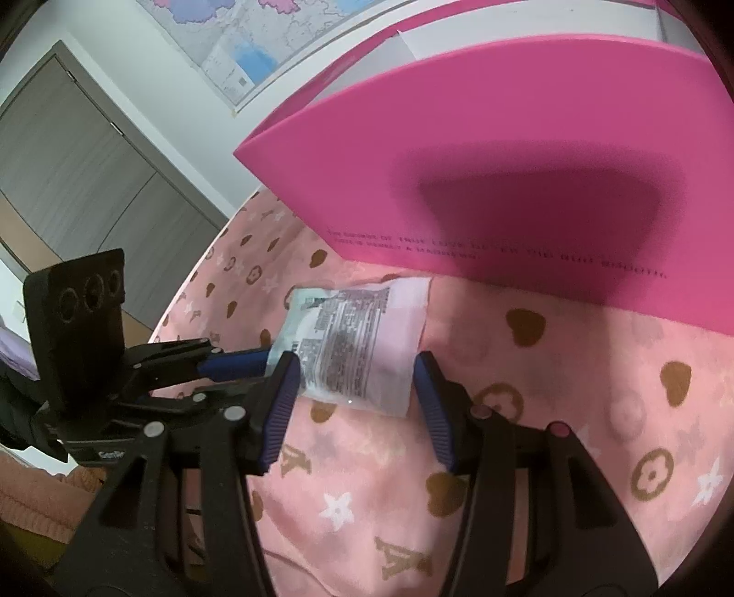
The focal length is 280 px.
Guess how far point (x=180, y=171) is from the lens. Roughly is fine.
Somewhere near 108 cm.

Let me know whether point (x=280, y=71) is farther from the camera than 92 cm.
no

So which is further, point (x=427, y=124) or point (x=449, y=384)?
Farther: point (x=449, y=384)

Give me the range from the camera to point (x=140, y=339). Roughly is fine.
108 cm, roughly.

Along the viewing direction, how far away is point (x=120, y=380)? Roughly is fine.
Estimated at 12 cm.

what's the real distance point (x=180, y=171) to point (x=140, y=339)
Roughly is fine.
roughly 84 cm

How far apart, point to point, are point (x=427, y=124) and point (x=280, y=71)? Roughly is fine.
roughly 50 cm

